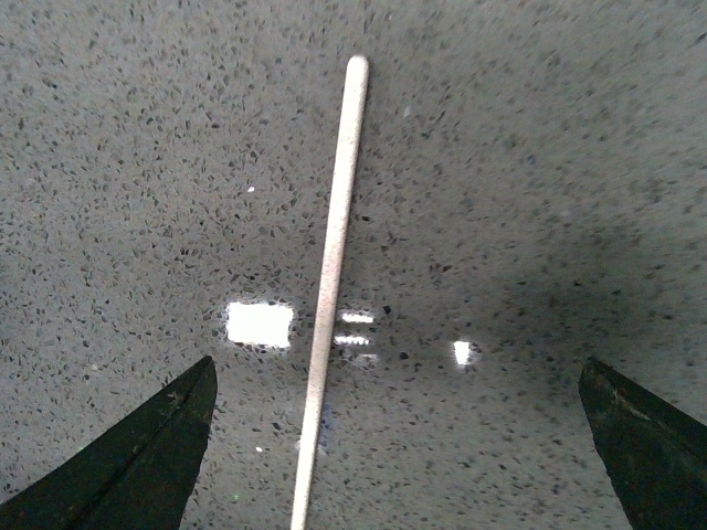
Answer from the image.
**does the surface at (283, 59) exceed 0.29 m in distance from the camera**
No

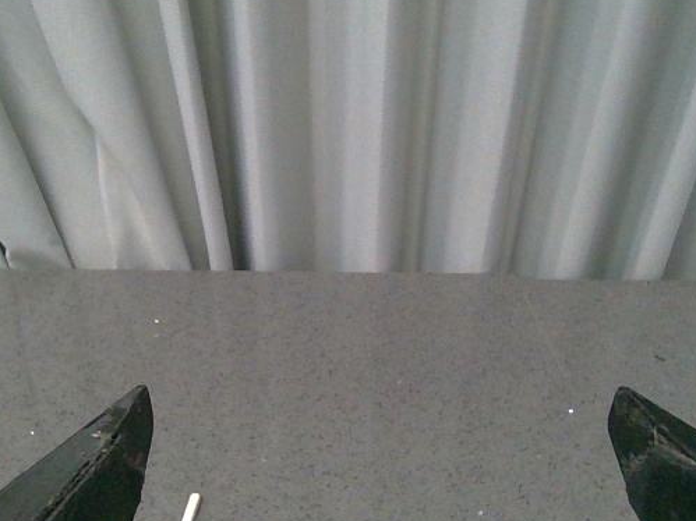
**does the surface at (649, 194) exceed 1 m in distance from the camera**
No

